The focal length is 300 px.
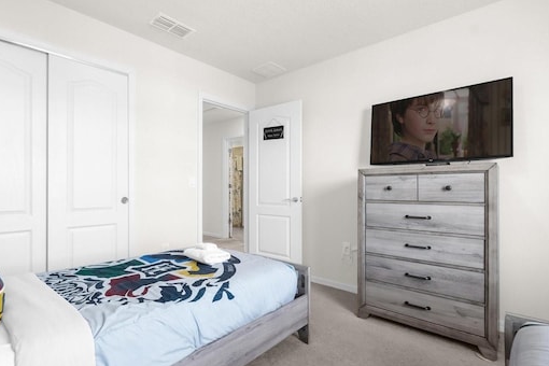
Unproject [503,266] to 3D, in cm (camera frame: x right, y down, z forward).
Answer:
(184, 68, 253)

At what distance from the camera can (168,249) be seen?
3.21 meters

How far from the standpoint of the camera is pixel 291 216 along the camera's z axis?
373cm

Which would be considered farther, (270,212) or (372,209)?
(270,212)

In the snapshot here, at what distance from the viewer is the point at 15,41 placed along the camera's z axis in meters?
2.18

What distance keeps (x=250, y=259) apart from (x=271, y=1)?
81.9 inches

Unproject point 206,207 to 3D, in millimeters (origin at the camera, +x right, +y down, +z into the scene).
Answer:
(-1626, 574, 6909)

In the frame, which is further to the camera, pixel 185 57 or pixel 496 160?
pixel 185 57

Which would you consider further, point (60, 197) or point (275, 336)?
point (60, 197)

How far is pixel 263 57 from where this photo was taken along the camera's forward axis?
3502 mm

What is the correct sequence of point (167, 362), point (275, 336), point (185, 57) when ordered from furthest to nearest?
point (185, 57) → point (275, 336) → point (167, 362)

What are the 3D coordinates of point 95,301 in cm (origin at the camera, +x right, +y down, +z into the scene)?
(-84, 56, 134)

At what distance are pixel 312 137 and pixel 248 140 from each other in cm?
96

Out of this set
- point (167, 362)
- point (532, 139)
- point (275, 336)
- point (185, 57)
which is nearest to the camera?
point (167, 362)

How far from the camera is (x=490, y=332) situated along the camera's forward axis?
210 centimetres

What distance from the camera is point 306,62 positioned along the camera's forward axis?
368 cm

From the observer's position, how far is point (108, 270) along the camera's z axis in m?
1.85

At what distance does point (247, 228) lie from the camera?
415 cm

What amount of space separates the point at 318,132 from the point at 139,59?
214cm

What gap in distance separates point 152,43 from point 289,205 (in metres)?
2.39

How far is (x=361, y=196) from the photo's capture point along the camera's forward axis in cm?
269

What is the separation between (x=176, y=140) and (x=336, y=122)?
1.86 meters

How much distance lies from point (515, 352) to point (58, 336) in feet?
5.61
